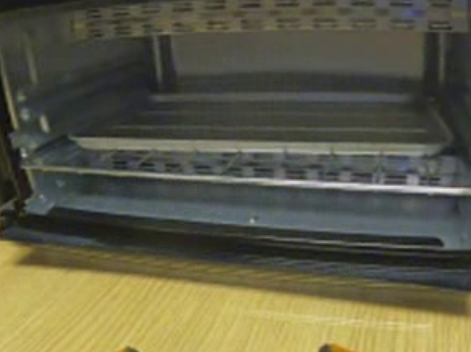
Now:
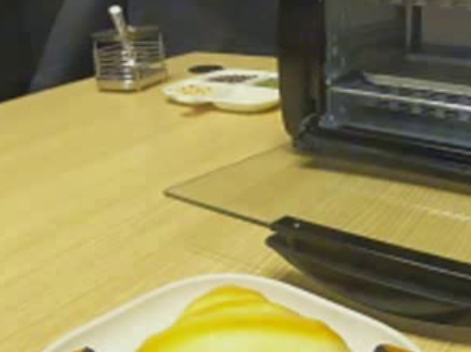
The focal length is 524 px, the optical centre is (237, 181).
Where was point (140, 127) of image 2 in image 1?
out of view
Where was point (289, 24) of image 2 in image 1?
out of view
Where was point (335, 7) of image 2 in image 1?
[18, 56]
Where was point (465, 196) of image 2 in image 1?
[215, 286]
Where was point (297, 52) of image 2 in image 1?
out of view
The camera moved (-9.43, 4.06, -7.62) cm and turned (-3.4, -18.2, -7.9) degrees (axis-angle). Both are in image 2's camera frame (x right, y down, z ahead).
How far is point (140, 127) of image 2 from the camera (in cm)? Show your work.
Same point in image 1: out of view, so can't triangulate
Estimated depth ≈ 57.5 cm
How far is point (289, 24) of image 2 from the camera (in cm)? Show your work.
Same point in image 1: out of view, so can't triangulate
Estimated depth ≈ 37.1 cm
